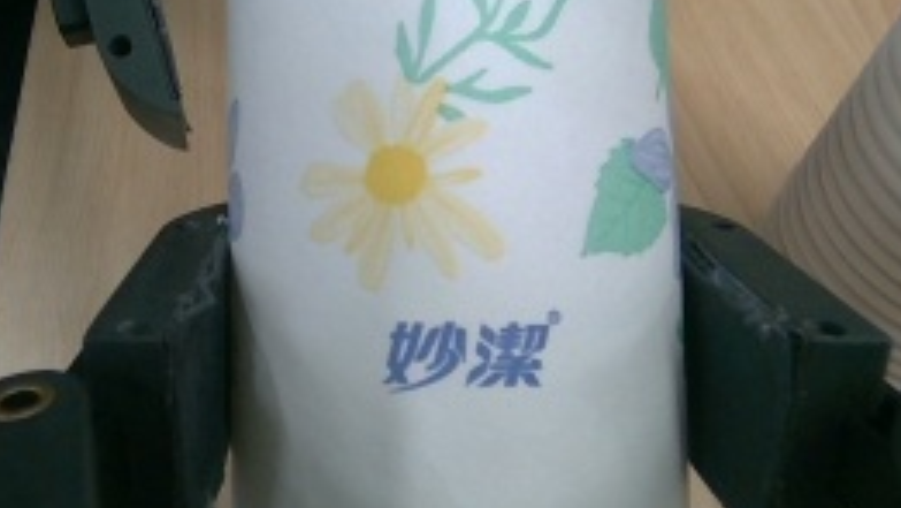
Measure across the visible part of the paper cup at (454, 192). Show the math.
Physical span: about 4.8 cm
Endpoints: (233, 199), (671, 187)
Span in pixels = sqrt((671 - 233)^2 + (199 - 187)^2) = 438 px
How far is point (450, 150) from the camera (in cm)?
7.4
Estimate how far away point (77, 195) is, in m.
0.242
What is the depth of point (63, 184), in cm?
24.5
